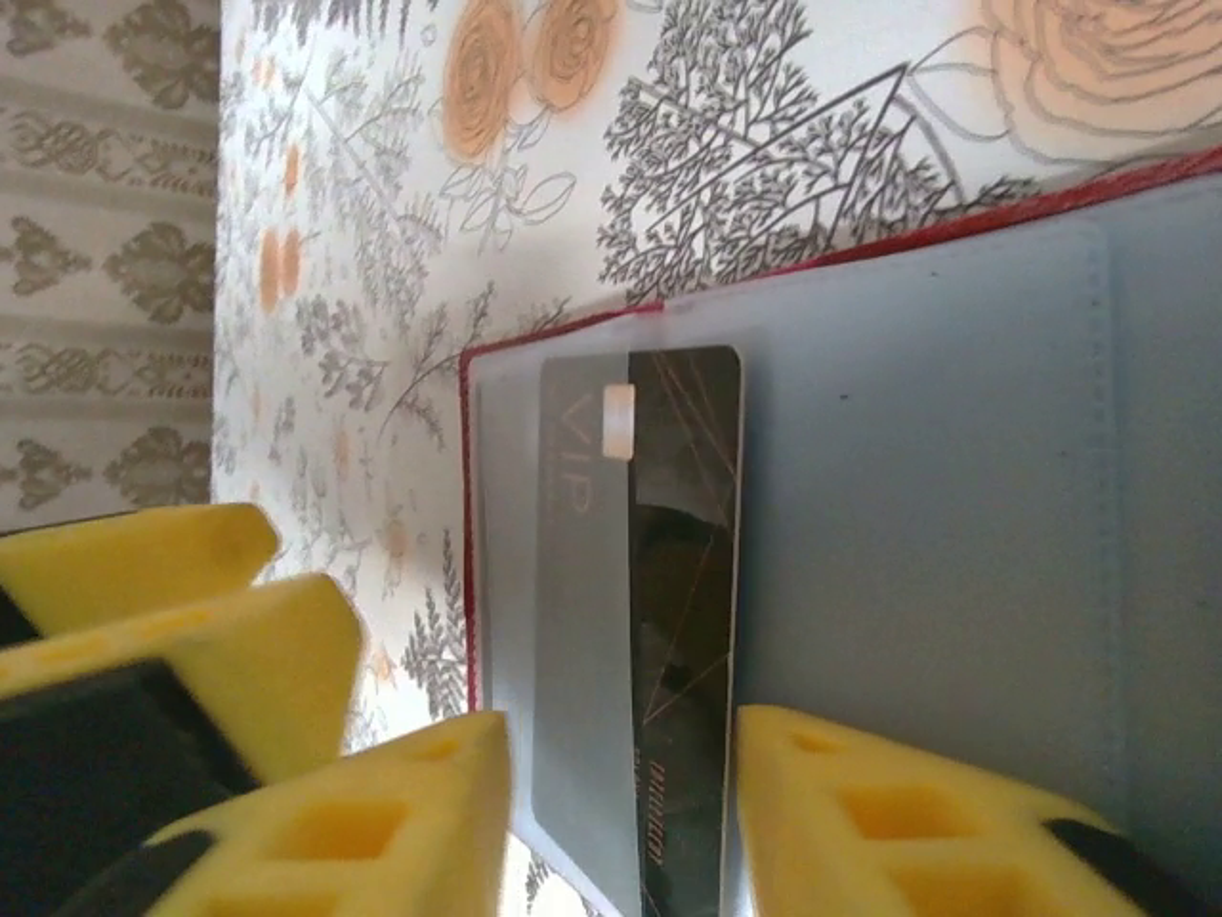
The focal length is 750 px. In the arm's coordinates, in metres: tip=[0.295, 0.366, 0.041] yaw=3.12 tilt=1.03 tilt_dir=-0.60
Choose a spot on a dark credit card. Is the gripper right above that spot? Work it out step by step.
Dark credit card: at (678, 631)
Spot straight below the gripper: (713, 719)
Error right in the picture ≈ -0.006 m
Error up in the picture ≈ 0.011 m
Picture right, in the arm's axes = (cos(yaw), sin(yaw)) = (cos(3.12), sin(3.12)) = (-1.000, 0.022)
Picture up, in the arm's axes = (-sin(yaw), cos(yaw)) = (-0.022, -1.000)
Move = error right × picture right + error up × picture up = -0.006 × (-1.000, 0.022) + 0.011 × (-0.022, -1.000) = (0.006, -0.011) m
New position = tip + move = (0.295, 0.366) + (0.006, -0.011) = (0.301, 0.355) m
Length of the move = √(0.006² + (-0.011)²) = 0.013 m
Lined up (within 0.02 m)? 0.013 < 0.02, so yes
